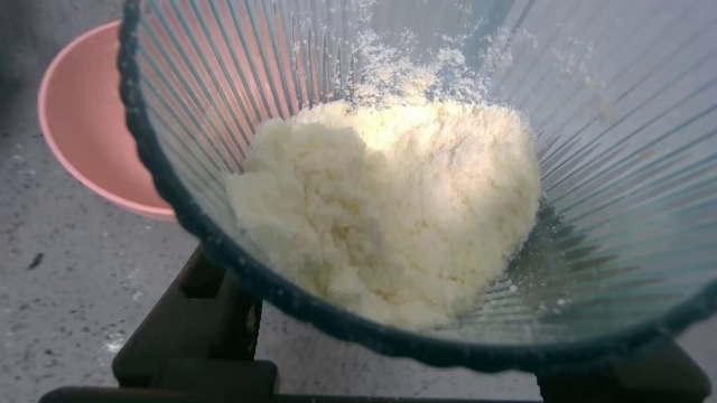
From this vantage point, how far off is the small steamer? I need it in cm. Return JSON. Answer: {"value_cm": null}
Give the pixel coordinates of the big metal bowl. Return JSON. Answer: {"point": null}
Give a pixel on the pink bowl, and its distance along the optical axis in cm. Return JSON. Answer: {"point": [85, 128], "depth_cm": 22.7}
